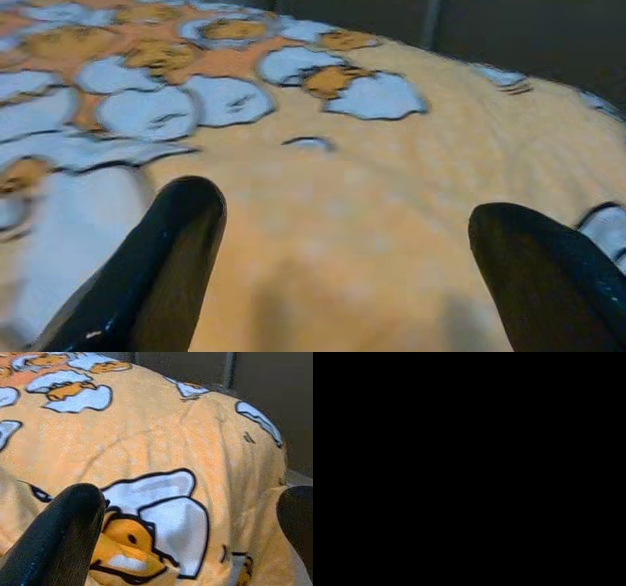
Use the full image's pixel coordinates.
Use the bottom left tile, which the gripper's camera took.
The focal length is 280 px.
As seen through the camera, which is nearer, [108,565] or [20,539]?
[20,539]

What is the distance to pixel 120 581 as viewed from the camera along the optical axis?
265mm

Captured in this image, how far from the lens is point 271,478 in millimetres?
485

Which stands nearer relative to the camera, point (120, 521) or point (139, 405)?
point (120, 521)

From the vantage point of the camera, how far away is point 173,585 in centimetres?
30.1

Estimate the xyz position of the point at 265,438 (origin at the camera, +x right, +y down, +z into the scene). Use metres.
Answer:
(0.188, -0.053, 0.476)

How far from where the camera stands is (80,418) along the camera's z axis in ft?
1.495

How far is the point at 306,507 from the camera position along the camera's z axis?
0.085 metres

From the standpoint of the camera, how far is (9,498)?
0.248 metres

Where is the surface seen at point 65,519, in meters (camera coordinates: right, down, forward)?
(-0.024, 0.013, 0.074)

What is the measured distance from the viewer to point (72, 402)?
50.9cm

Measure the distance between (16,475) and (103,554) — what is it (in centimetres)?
15.8

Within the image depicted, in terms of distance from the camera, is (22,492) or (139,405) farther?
(139,405)

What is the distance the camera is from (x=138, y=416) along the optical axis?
46.0cm

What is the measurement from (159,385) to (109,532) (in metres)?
0.371

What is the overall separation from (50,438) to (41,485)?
0.097 m

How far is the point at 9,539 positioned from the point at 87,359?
644 mm

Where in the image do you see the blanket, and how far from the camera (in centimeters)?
(157, 446), 39.5 centimeters
